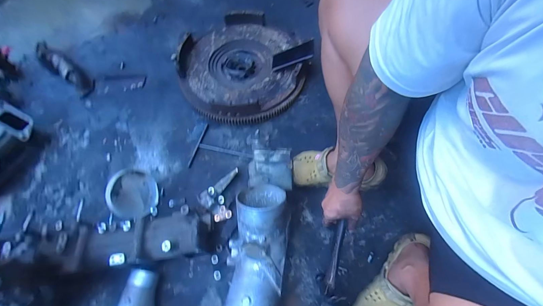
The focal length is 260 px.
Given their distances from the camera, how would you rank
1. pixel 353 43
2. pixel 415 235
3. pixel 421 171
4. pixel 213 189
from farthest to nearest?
pixel 213 189, pixel 415 235, pixel 353 43, pixel 421 171

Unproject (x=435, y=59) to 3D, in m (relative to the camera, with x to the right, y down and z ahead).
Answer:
(0.162, -0.092, 0.253)

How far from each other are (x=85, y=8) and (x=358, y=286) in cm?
160.1

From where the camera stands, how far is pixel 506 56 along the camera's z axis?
0.19 meters

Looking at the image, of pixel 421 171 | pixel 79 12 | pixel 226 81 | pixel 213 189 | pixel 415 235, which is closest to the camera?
pixel 421 171

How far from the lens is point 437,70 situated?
27.0 cm

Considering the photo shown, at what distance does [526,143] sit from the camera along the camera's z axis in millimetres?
193

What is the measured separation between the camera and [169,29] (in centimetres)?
115.1

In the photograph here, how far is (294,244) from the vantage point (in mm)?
762

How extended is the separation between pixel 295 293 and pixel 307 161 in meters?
0.37

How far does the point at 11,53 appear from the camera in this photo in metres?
1.14

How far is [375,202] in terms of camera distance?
2.540ft

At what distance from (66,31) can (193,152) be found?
98.6cm

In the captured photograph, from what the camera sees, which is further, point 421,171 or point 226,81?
point 226,81

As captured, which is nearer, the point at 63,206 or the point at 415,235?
the point at 415,235

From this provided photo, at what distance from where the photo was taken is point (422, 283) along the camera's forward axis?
0.51 meters

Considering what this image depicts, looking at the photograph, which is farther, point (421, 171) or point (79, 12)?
point (79, 12)

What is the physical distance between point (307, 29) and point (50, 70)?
104.2cm

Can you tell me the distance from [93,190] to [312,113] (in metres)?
0.79

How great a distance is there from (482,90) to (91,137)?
112.6 cm

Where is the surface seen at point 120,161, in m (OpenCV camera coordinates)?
(-0.524, 0.031, 0.926)

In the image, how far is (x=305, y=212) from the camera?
2.627ft

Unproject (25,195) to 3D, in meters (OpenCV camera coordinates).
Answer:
(-0.808, 0.141, 0.881)
